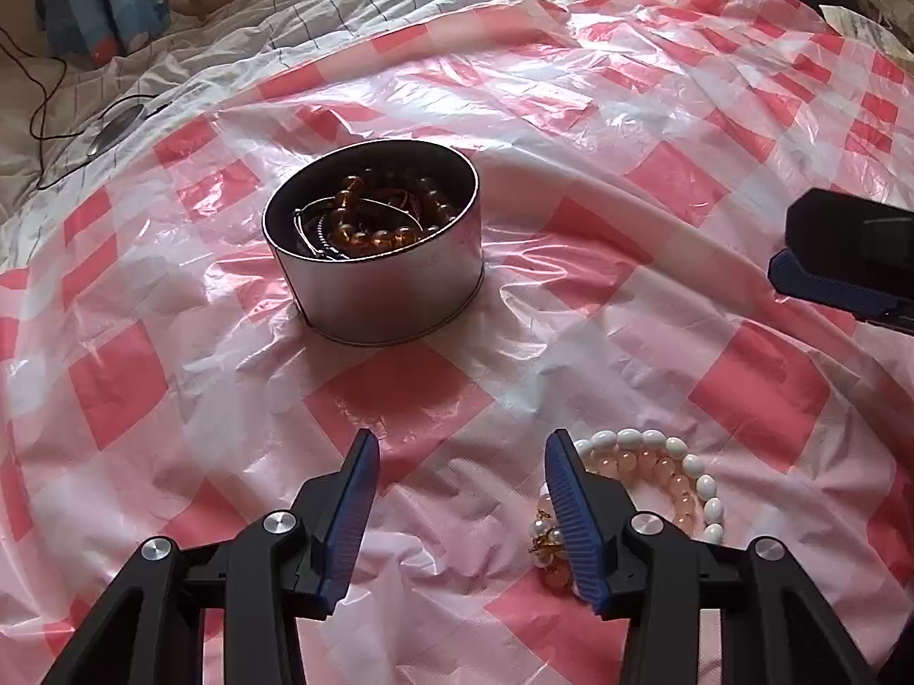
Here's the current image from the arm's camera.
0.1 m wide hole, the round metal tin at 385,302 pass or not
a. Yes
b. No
a.
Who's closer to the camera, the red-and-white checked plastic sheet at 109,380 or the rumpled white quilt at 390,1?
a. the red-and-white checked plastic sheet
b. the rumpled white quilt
a.
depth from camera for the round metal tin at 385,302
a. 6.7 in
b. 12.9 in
a.
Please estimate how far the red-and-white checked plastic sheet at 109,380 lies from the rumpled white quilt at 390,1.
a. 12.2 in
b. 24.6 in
b.
